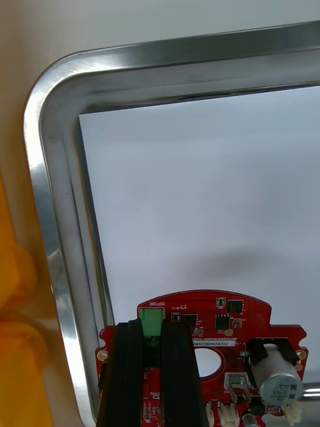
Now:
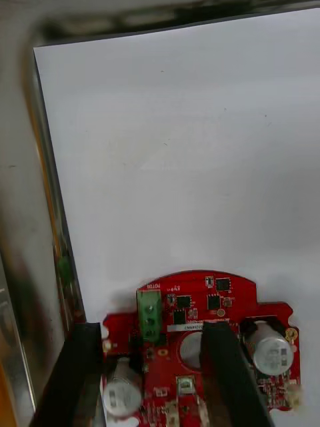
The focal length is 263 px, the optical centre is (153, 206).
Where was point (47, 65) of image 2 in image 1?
[87, 125]
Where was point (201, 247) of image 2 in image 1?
[193, 248]
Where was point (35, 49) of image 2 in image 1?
[79, 115]
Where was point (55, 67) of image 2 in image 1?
[92, 127]
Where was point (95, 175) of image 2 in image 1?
[119, 200]
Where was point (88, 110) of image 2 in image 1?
[115, 155]
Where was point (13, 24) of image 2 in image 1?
[69, 104]
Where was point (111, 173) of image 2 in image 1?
[130, 198]
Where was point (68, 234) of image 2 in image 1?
[99, 241]
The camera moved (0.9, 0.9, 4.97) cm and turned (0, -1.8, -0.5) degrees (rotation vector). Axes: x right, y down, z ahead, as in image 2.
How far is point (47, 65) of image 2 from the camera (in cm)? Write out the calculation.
Same point in image 1: (87, 125)
Lens distortion: small
Without the rotation = (87, 125) rotated by (0, 1.8, 0.5) degrees = (96, 125)
Parallax in y = 125 − 65 = 60 px
Pixels from centre = 125 − 206 = -81 px
Depth = (focal length × move down − pixels from centre × move ahead) ÷ parallax = (263 × 0.9 − (-81) × 4.97) ÷ 60 = (236.7 − (-402.57)) ÷ 60 = 639.27 ÷ 60 = 10.7 cm
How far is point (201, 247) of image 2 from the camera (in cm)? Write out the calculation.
Same point in image 1: (193, 248)
Lens distortion: small
Without the rotation = (193, 248) rotated by (0, 1.8, 0.5) degrees = (201, 249)
Parallax in y = 249 − 247 = 2 px, too small to triangulate
Depth ≈ 11.6 cm
